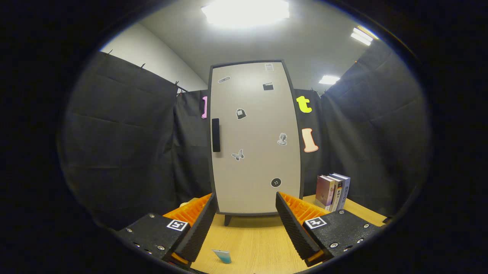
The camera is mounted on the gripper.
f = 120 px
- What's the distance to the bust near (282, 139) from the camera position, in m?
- 0.478 m
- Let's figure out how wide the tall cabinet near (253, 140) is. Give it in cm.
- 34.9 cm
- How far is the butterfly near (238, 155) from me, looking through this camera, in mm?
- 477 mm
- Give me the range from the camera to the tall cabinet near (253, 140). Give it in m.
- 0.480 m
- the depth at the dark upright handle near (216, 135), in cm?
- 45.5 cm
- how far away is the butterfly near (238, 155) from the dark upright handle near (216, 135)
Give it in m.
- 0.123 m
